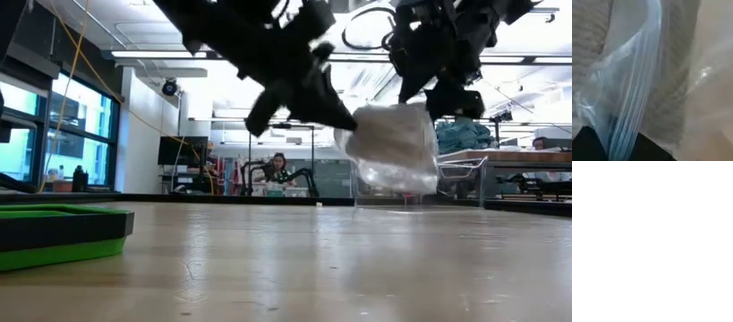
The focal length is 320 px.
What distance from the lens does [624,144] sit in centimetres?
8.4

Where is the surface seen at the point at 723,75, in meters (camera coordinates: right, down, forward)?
(0.039, -0.003, 0.199)

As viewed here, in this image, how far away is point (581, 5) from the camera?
0.379 feet

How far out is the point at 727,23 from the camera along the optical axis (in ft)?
0.683

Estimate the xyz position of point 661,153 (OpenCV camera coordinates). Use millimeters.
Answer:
(2, 17, 79)

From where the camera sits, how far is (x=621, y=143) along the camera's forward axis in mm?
87

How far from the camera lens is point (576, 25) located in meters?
0.113

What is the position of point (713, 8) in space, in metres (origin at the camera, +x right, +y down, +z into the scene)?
(0.036, -0.045, 0.215)

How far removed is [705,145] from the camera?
197mm

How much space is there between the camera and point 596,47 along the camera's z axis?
0.372 ft

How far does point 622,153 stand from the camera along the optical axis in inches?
3.31

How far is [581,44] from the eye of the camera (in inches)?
4.39

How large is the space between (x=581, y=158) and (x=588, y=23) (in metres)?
0.058
